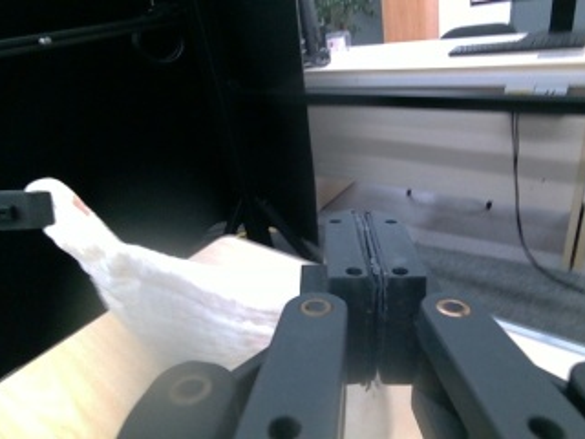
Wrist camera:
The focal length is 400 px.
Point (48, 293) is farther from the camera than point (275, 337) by 929 mm.
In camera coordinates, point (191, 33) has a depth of 1163 mm.
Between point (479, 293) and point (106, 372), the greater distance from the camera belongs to point (479, 293).
